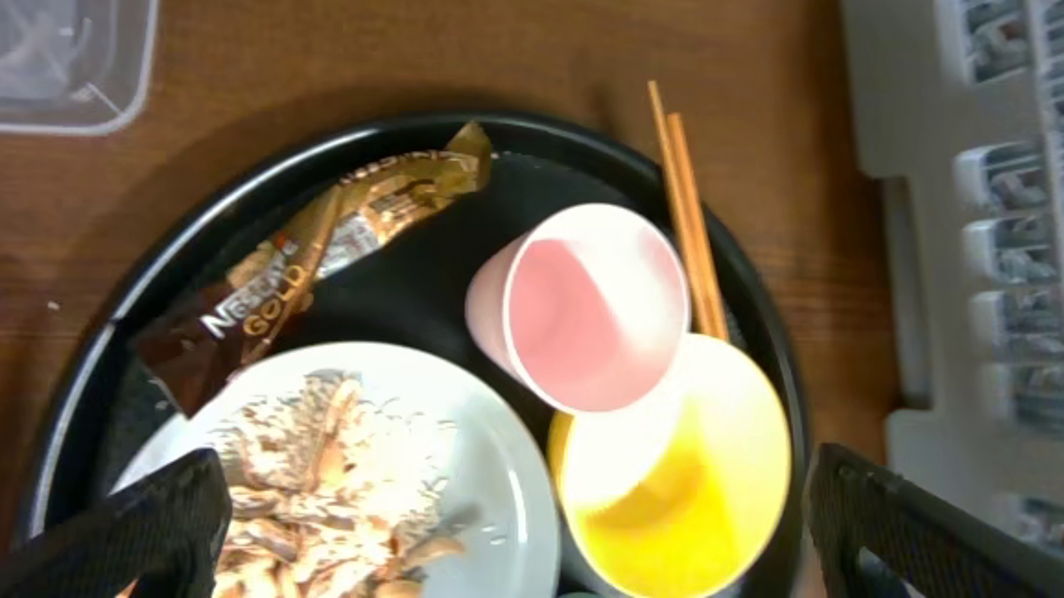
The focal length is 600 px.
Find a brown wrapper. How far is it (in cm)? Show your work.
Position in the image: (218, 329)
Endpoints: (159, 377), (479, 127)
Size in pixels = √((479 - 159)² + (377 - 127)²) = 406 px
Actual size ≈ 16.2 cm
Distance from the camera = focal length × actual size / size in pixels = 600 × 16.2 / 406 = 23.9 cm
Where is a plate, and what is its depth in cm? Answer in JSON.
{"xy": [496, 512], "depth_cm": 28.2}
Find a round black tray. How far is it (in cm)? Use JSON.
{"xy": [391, 299], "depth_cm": 27.7}
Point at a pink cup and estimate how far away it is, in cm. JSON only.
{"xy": [579, 310], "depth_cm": 28.4}
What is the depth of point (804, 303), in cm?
36.9
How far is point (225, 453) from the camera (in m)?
0.242
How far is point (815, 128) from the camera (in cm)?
38.4
